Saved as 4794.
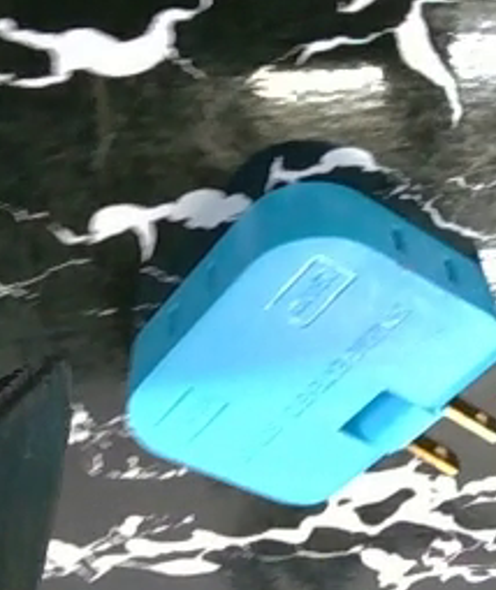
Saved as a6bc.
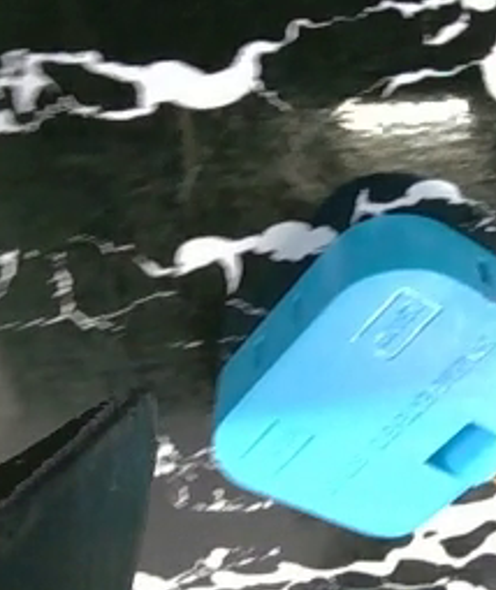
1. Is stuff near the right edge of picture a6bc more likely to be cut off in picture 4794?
No.
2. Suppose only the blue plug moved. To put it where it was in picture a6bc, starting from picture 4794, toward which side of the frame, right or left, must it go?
Right.
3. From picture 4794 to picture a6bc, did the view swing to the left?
Yes.
